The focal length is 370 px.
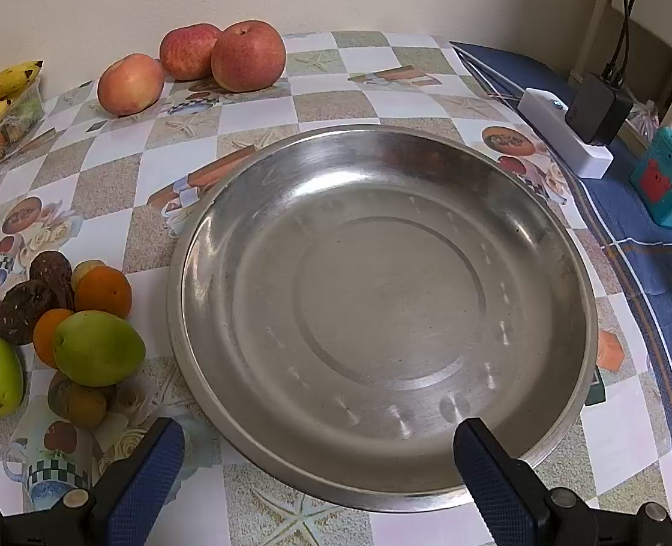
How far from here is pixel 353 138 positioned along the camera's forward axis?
0.799 ft

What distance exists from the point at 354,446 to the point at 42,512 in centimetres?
13.7

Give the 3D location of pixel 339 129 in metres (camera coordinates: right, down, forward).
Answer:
(0.003, -0.099, 0.241)

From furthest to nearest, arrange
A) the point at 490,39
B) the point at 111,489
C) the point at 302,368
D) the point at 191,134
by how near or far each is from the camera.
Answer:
the point at 490,39
the point at 191,134
the point at 302,368
the point at 111,489

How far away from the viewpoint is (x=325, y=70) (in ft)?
1.219

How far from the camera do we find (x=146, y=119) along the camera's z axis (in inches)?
12.24

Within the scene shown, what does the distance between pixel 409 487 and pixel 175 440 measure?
0.305 ft

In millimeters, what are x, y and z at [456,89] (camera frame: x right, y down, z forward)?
(135, -209, 361)

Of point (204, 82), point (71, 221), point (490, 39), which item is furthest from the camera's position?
point (490, 39)

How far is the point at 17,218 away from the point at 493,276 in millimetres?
397

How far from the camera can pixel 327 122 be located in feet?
0.943

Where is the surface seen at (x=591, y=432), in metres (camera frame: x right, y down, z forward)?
(0.153, 0.087, 0.163)

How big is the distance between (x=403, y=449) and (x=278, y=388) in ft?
0.225

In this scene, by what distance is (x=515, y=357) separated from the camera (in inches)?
7.41

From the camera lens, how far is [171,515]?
0.136 m

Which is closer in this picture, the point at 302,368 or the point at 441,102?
the point at 302,368

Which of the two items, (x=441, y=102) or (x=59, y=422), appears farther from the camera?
(x=441, y=102)

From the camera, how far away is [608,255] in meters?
0.234

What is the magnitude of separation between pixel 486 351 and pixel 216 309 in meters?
0.150

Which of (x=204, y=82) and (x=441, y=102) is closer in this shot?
(x=441, y=102)

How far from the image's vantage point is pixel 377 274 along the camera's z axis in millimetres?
216

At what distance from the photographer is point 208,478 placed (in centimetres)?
14.9

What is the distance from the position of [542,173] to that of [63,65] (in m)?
0.606
